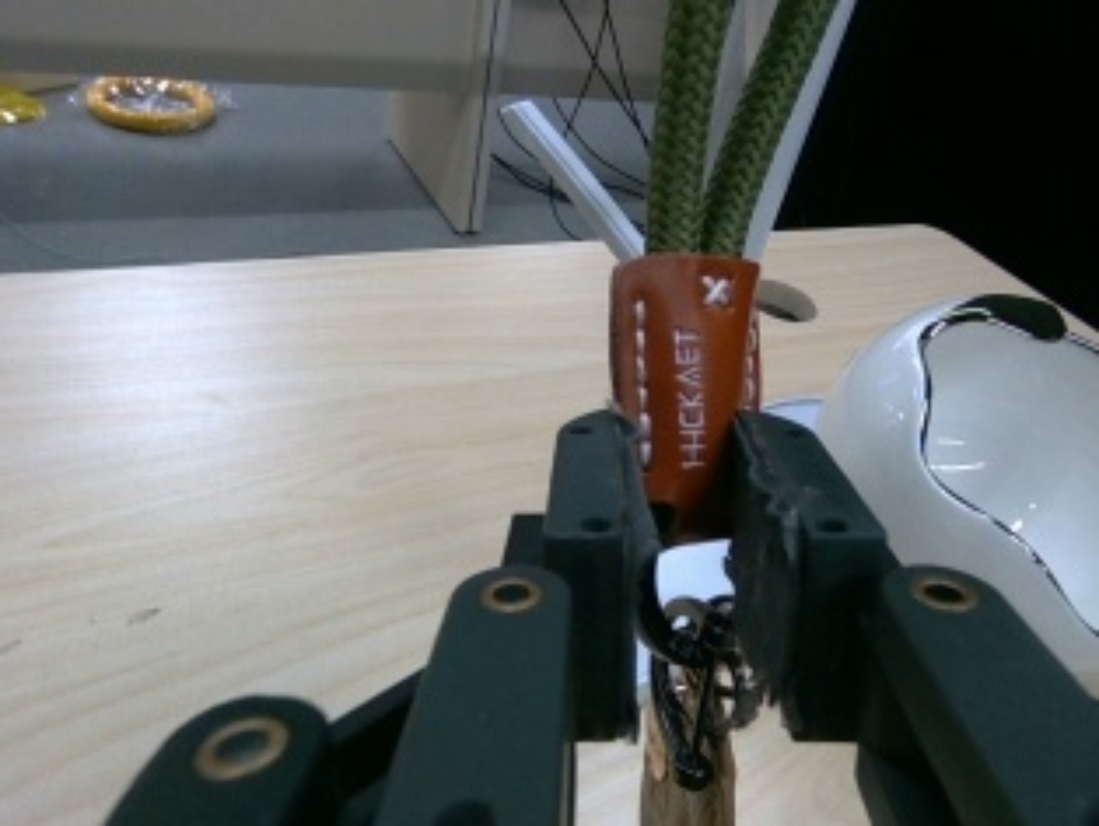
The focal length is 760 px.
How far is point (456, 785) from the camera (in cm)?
4.9
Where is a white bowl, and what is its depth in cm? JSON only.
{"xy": [1034, 474], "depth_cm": 31.4}
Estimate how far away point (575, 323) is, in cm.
40.9
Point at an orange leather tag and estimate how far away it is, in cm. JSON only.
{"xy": [684, 386], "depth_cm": 10.7}
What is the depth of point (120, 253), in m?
1.420
